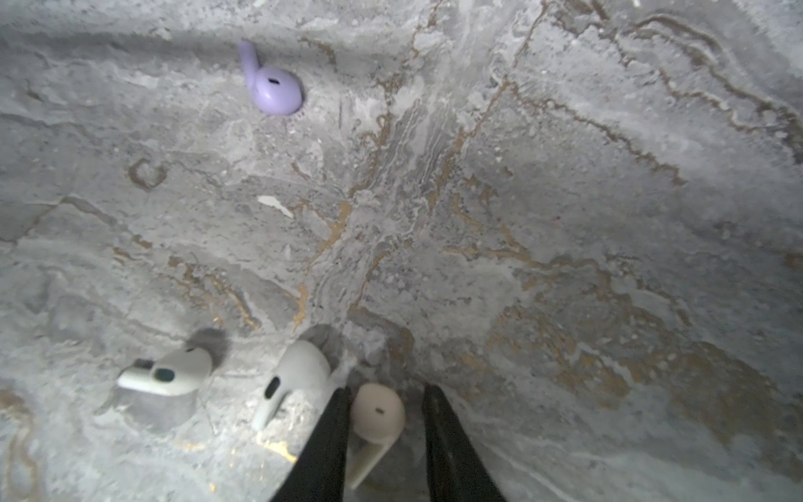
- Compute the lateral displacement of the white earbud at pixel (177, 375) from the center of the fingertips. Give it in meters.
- 0.063 m to the left.
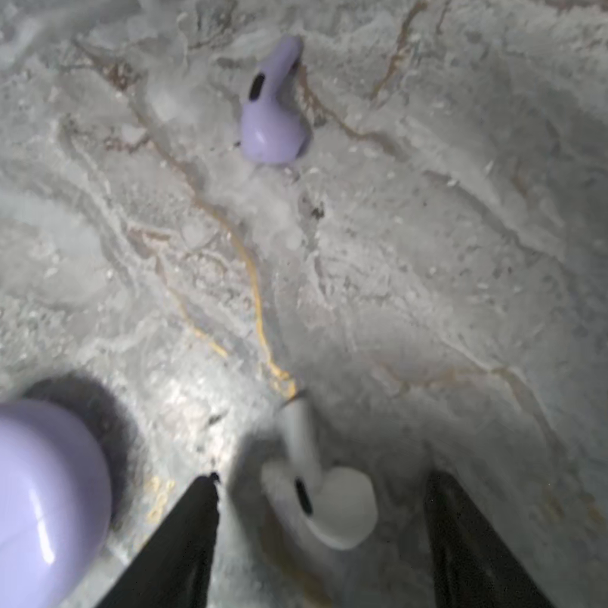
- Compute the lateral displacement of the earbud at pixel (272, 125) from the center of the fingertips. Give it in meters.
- 0.010 m to the left.
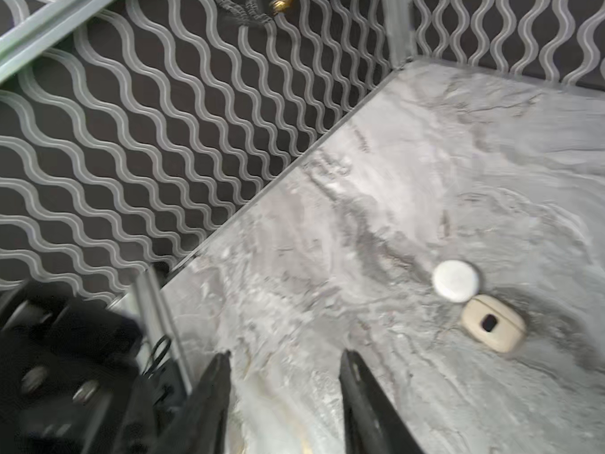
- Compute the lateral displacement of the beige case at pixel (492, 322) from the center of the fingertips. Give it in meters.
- 0.225 m to the right.
